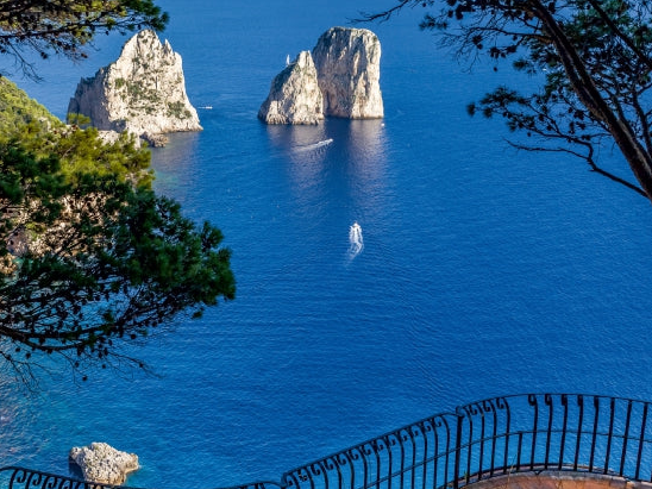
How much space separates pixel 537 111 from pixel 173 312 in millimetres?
4252

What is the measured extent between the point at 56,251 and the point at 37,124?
1.97 meters

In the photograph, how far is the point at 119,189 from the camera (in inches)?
327

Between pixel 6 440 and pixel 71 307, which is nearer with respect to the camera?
pixel 71 307

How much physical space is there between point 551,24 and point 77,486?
5.50 m

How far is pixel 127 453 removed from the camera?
3366 cm

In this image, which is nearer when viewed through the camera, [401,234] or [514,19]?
[514,19]

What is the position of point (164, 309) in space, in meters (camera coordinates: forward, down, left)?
(8.49, 0.71, 1.75)

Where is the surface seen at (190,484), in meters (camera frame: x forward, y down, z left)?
(32.70, 10.10, 5.68)

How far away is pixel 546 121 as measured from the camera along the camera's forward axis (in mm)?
8384

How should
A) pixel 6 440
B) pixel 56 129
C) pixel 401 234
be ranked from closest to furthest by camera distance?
1. pixel 56 129
2. pixel 6 440
3. pixel 401 234

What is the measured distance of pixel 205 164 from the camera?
243 ft

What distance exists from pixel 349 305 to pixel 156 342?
38.6ft

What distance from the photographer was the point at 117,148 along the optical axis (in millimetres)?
9388

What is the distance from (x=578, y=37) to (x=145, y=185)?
15.8 ft

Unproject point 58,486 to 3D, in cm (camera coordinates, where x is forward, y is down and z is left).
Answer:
(695, 216, 239)

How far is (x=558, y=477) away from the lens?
841cm

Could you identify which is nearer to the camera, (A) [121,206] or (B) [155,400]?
(A) [121,206]

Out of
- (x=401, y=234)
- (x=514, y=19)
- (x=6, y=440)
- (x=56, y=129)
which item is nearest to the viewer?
(x=514, y=19)

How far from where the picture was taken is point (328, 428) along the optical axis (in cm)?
3613

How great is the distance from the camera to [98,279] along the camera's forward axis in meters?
7.93

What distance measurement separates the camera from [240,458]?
1330 inches

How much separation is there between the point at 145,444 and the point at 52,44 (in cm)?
2923
